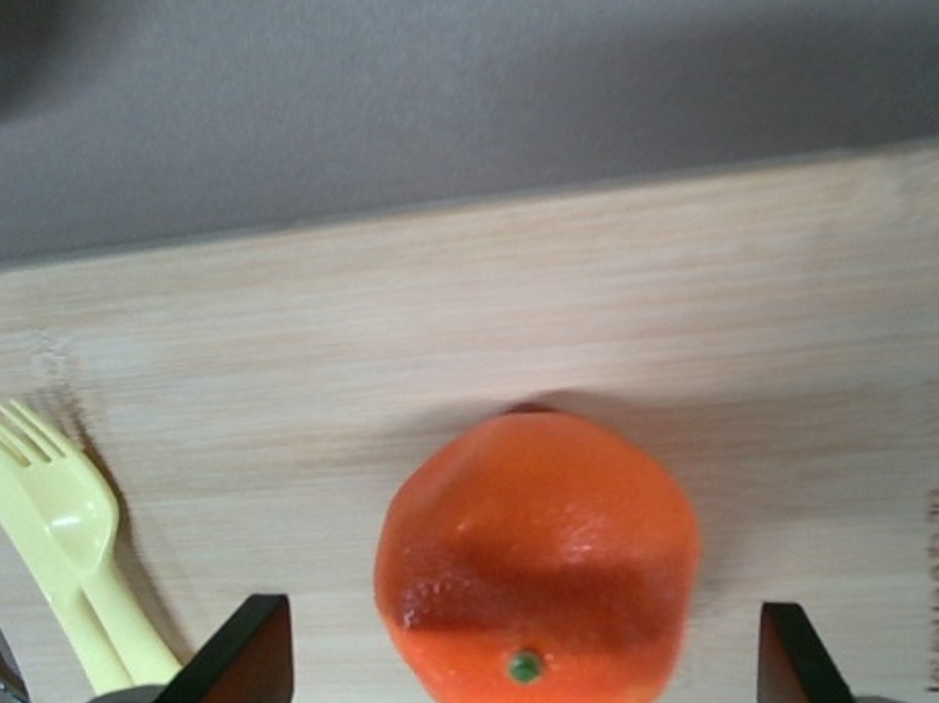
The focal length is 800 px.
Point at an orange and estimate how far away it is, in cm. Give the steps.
Position in the image: (536, 570)
Opposite edges: (381, 545), (688, 608)
Span in the image = sqrt((688 - 381)^2 + (608 - 545)^2) = 313 px
Actual span: about 6.9 cm
Depth = focal length * actual span / span in the image = 800 * 6.9 / 313 = 17.6 cm
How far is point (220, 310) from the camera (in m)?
0.208
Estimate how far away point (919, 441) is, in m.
0.196
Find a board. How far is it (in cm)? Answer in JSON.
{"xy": [831, 337], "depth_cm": 18.9}
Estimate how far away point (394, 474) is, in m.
0.220
